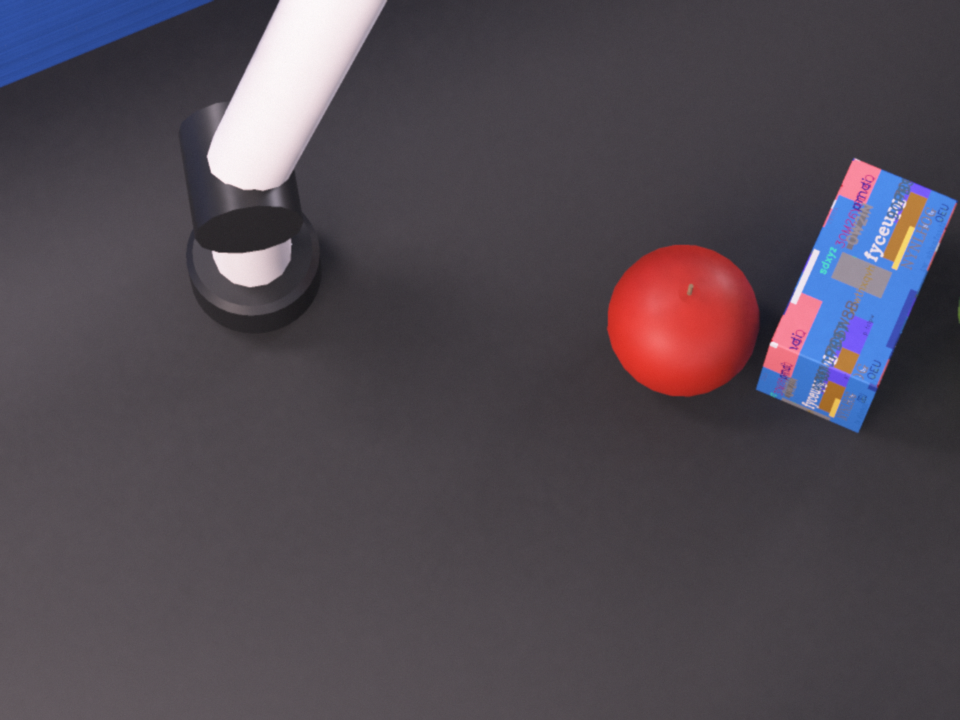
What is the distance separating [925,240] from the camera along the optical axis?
4.801ft

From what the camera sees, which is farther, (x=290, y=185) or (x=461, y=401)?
(x=461, y=401)

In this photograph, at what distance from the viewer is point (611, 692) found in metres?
1.442

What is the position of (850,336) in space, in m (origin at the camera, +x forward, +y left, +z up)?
(1.442, -0.201, 0.013)

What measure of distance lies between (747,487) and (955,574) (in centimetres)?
12.4

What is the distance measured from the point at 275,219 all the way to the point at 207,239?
1.51 inches

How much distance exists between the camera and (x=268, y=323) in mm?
1500

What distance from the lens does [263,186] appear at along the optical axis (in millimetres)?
1371

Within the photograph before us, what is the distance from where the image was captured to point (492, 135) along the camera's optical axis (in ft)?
5.129

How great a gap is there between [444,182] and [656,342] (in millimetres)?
184

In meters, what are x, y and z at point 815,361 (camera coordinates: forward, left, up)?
(1.437, -0.181, -0.001)

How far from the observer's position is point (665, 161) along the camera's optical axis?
1.559 m

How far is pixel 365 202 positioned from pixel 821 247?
27.0 centimetres

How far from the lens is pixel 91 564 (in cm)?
146.4

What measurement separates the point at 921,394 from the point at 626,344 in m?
0.179

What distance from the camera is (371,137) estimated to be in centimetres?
156.2

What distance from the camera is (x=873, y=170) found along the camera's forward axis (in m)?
1.479

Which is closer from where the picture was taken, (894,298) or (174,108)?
(894,298)

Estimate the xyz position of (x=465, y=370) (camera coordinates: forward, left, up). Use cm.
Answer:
(150.9, 0.8, -0.6)

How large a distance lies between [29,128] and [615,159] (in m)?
0.344
